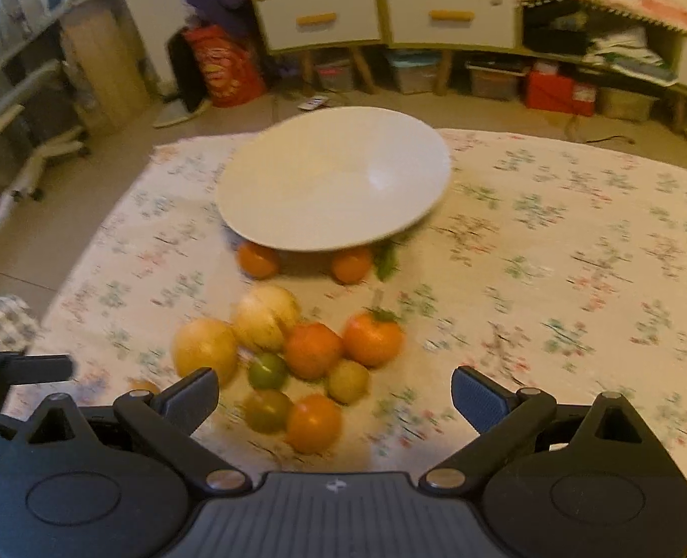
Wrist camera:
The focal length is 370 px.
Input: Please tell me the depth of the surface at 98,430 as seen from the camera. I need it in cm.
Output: approx. 6.8 cm
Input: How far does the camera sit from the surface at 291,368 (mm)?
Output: approx. 238 mm
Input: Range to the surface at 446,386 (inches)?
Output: approx. 8.6 in
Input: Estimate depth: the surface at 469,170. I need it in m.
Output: approx. 0.337 m
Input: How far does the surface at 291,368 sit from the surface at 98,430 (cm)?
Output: approx. 17.2 cm
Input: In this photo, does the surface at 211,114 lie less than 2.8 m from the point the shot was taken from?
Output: yes
